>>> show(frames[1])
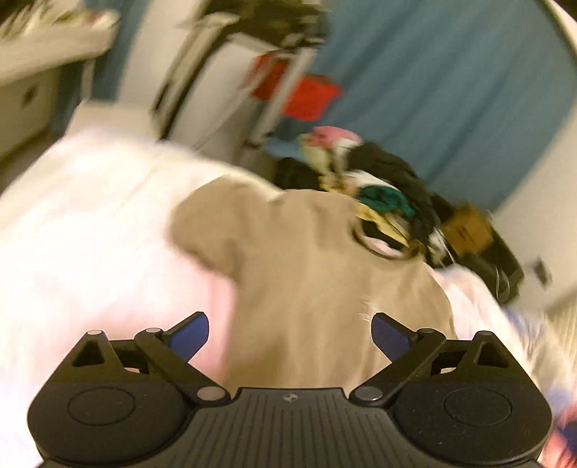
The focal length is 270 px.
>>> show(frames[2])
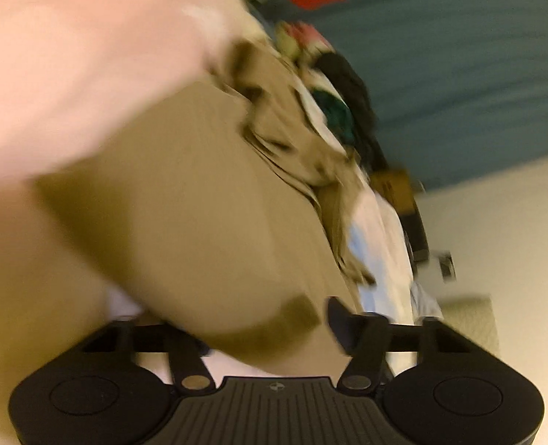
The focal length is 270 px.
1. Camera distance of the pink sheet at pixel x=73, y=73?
0.107 metres.
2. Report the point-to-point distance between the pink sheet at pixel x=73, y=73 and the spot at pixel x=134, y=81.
0.041 metres.
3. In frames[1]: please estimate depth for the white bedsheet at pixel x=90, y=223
0.240 metres.
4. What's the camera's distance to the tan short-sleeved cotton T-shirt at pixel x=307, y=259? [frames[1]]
0.371 metres.
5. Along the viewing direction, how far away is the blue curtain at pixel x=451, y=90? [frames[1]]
1.128 metres.
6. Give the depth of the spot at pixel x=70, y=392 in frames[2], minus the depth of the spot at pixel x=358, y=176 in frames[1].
-1.023 metres.
